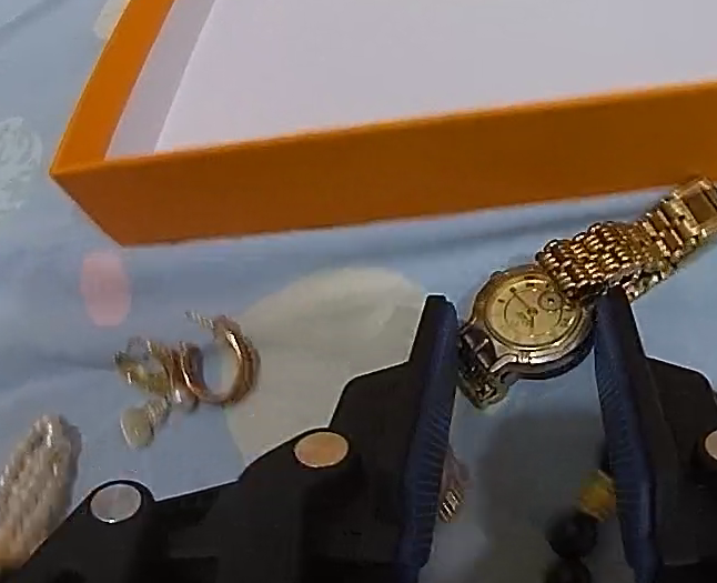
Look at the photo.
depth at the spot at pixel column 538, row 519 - 11.2 cm.
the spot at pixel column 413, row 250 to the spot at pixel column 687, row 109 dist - 6.2 cm.
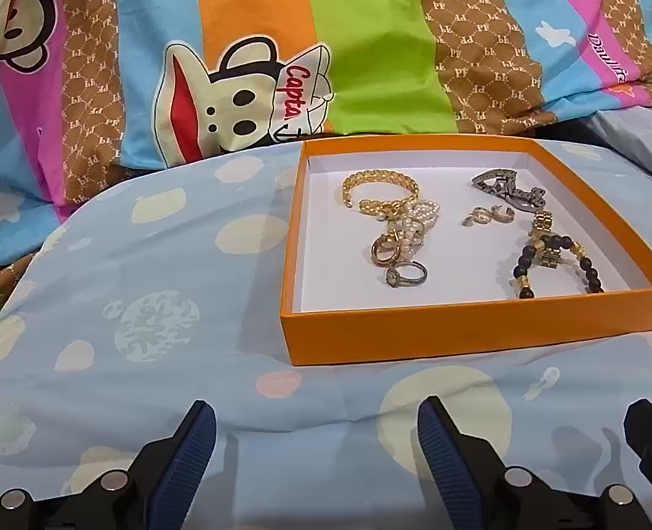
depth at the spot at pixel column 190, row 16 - 35.0 cm.
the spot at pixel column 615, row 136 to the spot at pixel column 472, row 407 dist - 43.5 cm.
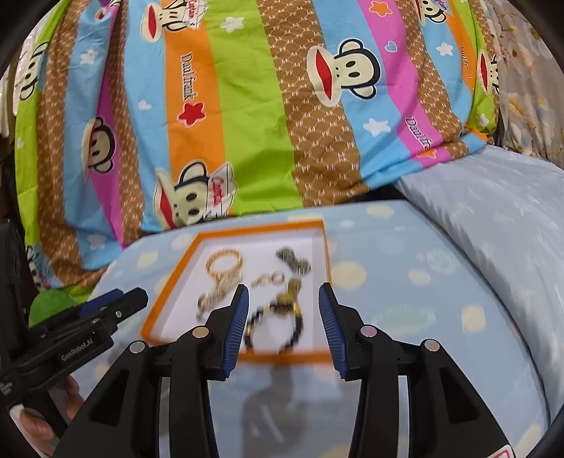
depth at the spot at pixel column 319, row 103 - 43.7 cm.
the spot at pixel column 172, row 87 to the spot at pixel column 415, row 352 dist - 62.8 cm.
